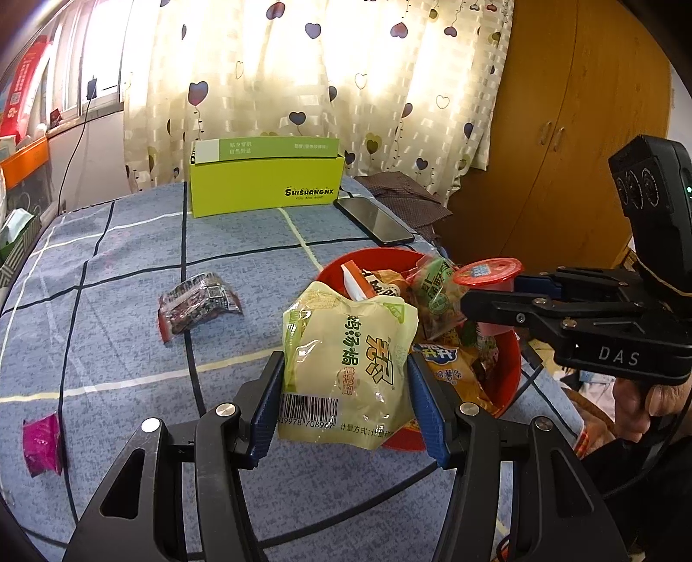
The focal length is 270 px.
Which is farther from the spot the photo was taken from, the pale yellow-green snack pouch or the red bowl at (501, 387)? red bowl
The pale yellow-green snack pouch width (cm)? 5.0
